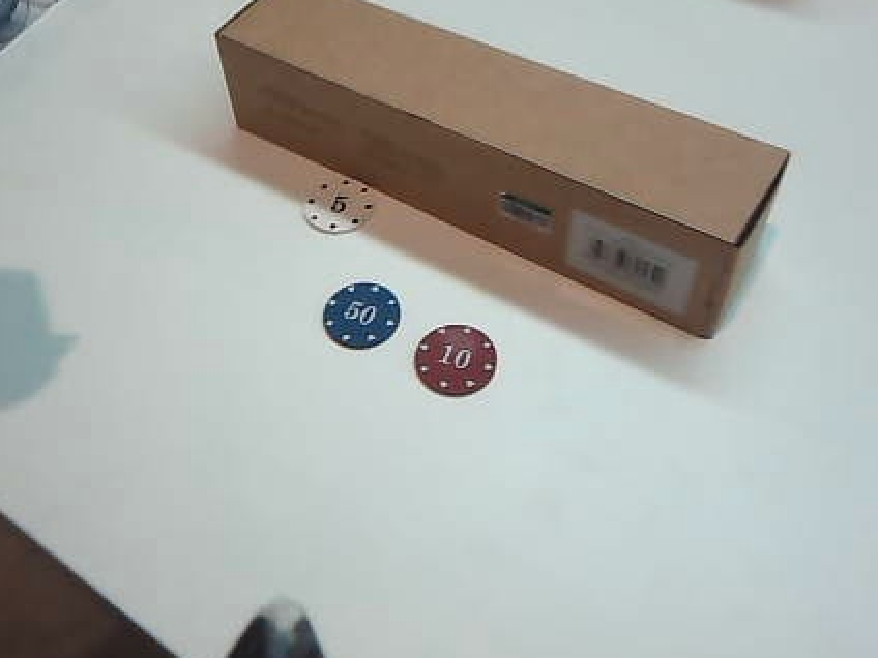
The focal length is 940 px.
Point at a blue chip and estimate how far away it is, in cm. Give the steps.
Location: (363, 313)
Edge pixels: (324, 315), (398, 315)
Size in pixels = 398 − 324 = 74 px
Real size ≈ 3.7 cm
Depth = focal length × real size / size in pixels = 940 × 3.7 / 74 = 47.0 cm
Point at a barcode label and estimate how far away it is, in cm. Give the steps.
Location: (607, 251)
Edge pixels: (567, 238), (690, 289)
Size in pixels = √((690 − 567)² + (289 − 238)²) = 133 px
Real size ≈ 5.9 cm
Depth = focal length × real size / size in pixels = 940 × 5.9 / 133 = 41.7 cm
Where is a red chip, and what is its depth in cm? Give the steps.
Location: (454, 354)
Edge pixels: (415, 361), (495, 361)
Size in pixels = 495 − 415 = 80 px
Real size ≈ 3.8 cm
Depth = focal length × real size / size in pixels = 940 × 3.8 / 80 = 44.6 cm
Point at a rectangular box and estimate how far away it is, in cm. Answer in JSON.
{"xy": [630, 195], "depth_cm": 41.0}
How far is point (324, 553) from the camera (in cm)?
39.1
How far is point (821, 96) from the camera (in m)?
0.528
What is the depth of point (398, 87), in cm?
46.8
